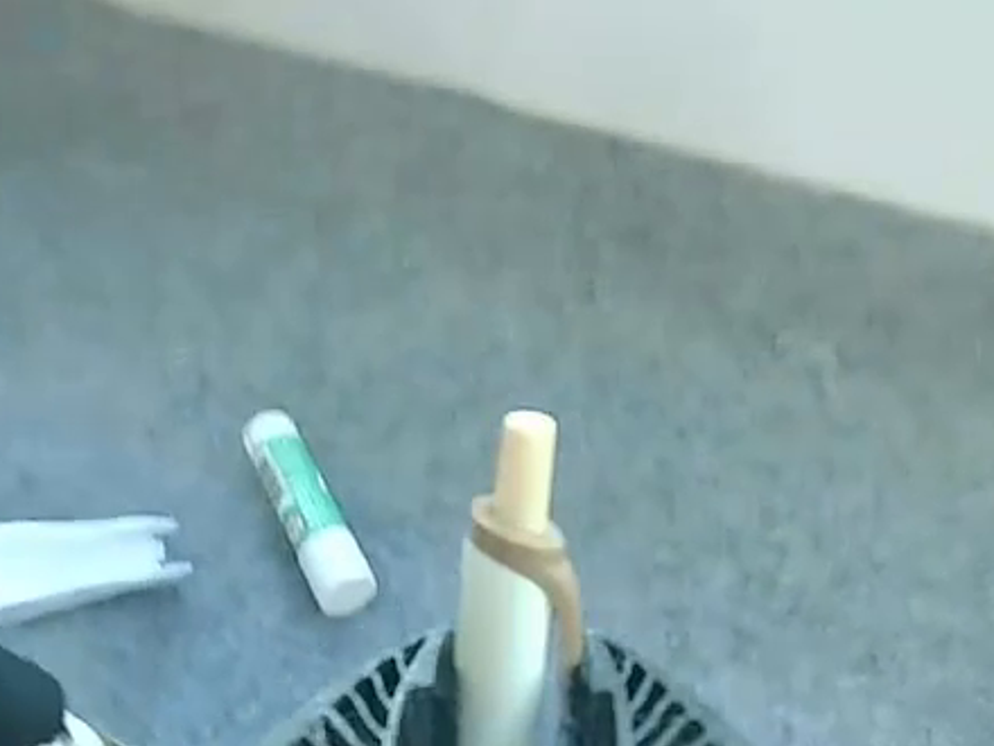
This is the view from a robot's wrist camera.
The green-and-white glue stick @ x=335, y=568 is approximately 1.9 centimeters in width.
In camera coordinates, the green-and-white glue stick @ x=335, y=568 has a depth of 33.4 centimeters.
